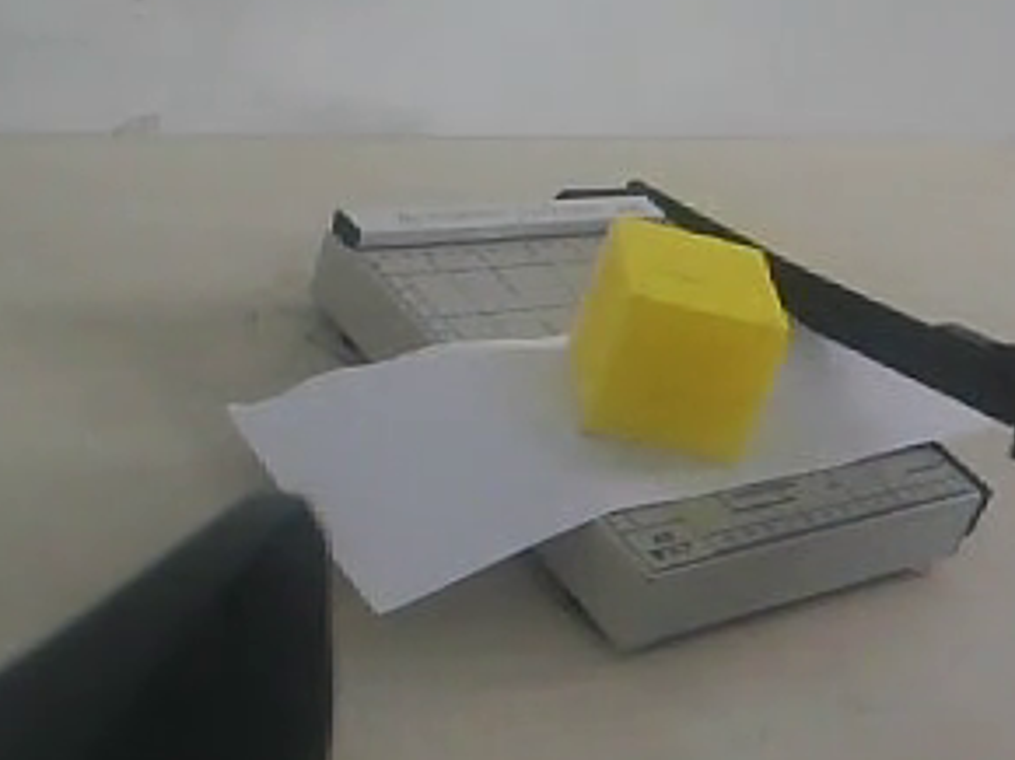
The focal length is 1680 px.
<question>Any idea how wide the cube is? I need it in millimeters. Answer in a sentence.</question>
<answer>The cube is approximately 75 millimetres in width.</answer>
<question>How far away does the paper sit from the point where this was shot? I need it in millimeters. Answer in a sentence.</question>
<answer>The paper lies at roughly 574 millimetres from the camera.</answer>
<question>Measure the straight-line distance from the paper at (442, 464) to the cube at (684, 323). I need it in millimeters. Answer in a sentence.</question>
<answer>The distance from the paper at (442, 464) to the cube at (684, 323) is 96 millimetres.</answer>
